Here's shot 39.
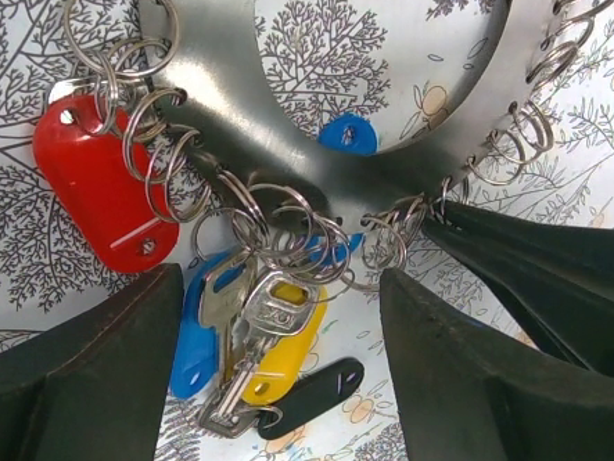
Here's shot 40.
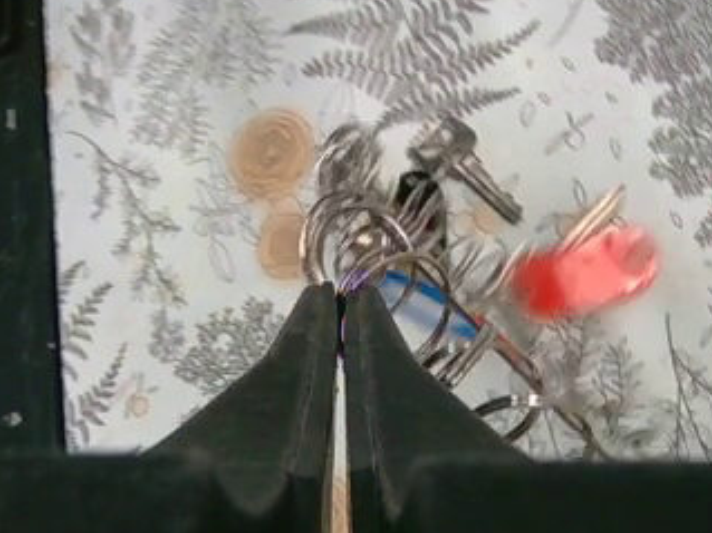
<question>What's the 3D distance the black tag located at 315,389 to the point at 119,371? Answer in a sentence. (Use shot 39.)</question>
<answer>From the black tag located at 315,389 to the point at 119,371 it is 4.7 inches.</answer>
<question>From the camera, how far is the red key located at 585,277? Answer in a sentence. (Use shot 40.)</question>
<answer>Seen from the camera, the red key located at 585,277 lies at a depth of 11.8 inches.</answer>
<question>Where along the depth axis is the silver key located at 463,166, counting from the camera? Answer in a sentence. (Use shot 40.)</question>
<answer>The silver key located at 463,166 appears at a camera distance of 12.9 inches.</answer>
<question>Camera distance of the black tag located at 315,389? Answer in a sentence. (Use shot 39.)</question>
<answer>From the lens, the black tag located at 315,389 is about 8.1 inches away.</answer>
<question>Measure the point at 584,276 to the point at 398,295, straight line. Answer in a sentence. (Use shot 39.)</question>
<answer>A string stretched from the point at 584,276 to the point at 398,295 would measure 2.3 inches.</answer>
